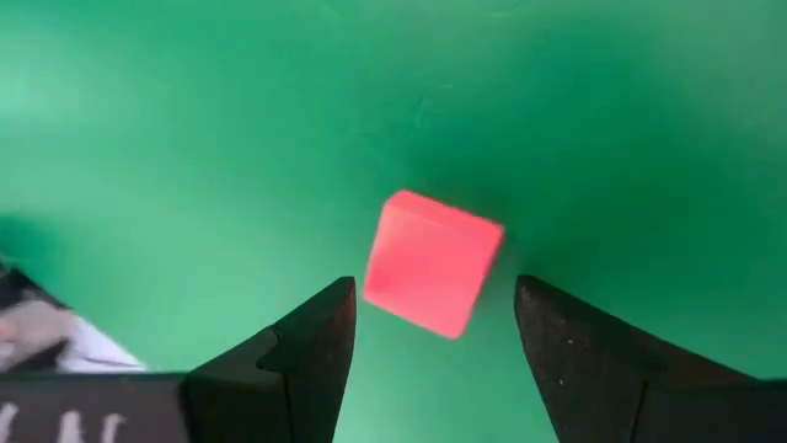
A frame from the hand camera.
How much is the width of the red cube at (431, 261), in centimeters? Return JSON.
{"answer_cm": 3.0}
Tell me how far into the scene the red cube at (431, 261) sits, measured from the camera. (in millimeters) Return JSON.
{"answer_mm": 103}
